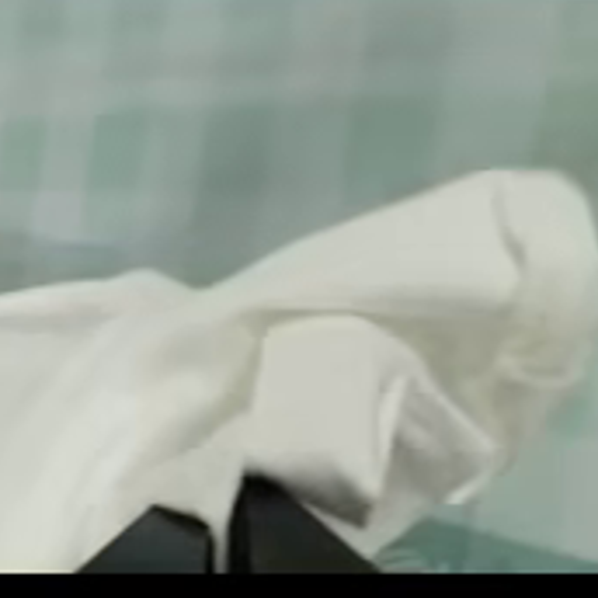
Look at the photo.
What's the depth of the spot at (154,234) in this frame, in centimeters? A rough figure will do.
Roughly 39 centimeters.

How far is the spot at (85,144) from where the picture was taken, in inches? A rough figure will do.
Depth: 17 inches.

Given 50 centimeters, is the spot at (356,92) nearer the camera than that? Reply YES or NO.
YES

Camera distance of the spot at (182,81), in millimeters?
It's about 388 millimeters away.

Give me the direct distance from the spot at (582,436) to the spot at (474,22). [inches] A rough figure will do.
It comes to 6 inches.

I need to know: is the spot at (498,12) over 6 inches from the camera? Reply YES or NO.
YES

